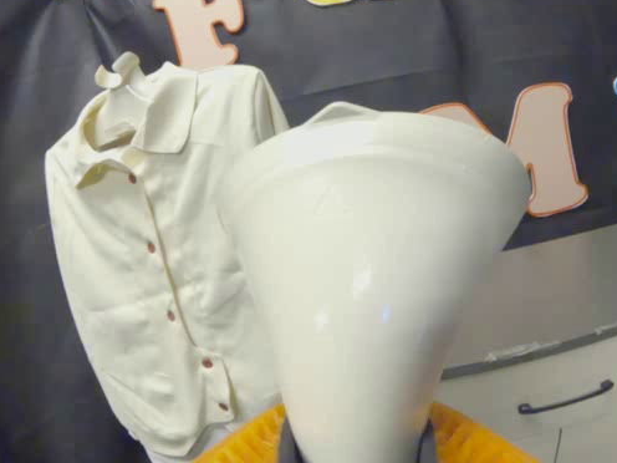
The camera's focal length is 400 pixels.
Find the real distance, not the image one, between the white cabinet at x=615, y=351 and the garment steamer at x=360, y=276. 0.353 m
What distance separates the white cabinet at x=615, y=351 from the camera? 0.284 m
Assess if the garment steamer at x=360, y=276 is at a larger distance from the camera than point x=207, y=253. no
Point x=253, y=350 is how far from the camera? 0.398 m
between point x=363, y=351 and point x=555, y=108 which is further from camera point x=555, y=108
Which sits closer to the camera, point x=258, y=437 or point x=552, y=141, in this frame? point x=258, y=437
